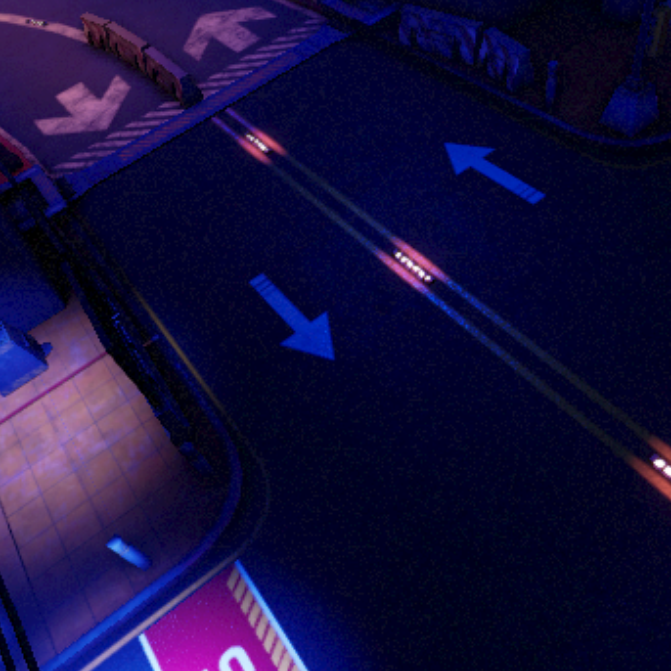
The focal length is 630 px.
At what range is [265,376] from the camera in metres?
11.9

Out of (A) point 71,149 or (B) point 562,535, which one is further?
(A) point 71,149

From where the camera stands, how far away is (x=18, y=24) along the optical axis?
2408cm

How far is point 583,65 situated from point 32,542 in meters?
15.7

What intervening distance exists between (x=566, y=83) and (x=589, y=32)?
2175 millimetres

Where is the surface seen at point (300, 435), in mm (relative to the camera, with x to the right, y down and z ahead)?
(-628, 1773, 10997)

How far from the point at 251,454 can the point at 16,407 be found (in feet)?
16.9

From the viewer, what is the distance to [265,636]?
9.11m

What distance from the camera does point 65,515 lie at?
10.7 meters

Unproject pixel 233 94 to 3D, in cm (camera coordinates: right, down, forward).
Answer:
(-290, -681, 1788)

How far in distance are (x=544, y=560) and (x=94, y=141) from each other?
633 inches

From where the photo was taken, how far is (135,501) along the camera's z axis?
10636 millimetres

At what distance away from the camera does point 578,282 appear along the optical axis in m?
11.8

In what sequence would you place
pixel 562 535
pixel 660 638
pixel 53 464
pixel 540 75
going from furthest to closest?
pixel 540 75
pixel 53 464
pixel 562 535
pixel 660 638

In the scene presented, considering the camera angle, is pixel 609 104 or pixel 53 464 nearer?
pixel 53 464

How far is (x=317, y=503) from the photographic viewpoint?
33.4 feet

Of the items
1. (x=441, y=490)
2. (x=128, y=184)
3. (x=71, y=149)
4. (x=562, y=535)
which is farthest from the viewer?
(x=71, y=149)

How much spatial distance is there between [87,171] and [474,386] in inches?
485

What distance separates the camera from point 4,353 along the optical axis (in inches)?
481

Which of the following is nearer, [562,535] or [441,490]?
[562,535]

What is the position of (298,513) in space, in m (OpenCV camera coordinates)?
(-0.61, 2.92, 10.14)

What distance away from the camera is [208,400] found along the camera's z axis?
466 inches

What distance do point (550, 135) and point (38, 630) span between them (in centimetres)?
1399
